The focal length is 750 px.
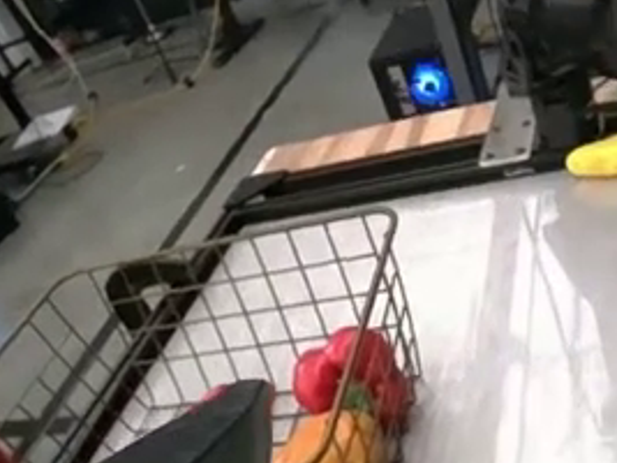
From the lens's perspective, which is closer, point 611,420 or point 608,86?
point 611,420

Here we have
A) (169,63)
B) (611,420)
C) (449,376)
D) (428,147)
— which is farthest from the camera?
(169,63)

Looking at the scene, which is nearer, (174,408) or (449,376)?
(449,376)

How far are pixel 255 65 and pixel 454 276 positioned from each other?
4012 millimetres

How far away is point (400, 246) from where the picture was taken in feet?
2.218

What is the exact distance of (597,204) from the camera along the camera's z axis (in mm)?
608

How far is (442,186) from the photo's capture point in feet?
2.395

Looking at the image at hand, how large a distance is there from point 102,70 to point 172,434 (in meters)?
5.741

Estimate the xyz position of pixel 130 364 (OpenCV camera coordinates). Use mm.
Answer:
(-155, 118, 674)

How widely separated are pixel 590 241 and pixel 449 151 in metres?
0.233

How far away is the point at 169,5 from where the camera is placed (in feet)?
16.066

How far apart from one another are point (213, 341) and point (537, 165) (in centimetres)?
33.6

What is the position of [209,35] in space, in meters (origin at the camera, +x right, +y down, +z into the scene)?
(-0.619, -1.249, 5.023)

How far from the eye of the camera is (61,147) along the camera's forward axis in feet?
14.340

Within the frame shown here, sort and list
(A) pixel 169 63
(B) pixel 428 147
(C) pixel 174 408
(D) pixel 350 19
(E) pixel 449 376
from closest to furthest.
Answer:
(E) pixel 449 376, (C) pixel 174 408, (B) pixel 428 147, (D) pixel 350 19, (A) pixel 169 63

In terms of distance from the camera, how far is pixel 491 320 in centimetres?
54.0

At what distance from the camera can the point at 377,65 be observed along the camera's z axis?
2.346 meters

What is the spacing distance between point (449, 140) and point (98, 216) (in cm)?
285.4

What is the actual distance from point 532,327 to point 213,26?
15.328 ft

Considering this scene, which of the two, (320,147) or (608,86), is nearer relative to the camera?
(608,86)

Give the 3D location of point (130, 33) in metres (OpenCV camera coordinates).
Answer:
(-1.122, -1.261, 5.067)

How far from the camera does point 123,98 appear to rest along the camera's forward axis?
4.938 m

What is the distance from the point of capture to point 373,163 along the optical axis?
0.822m
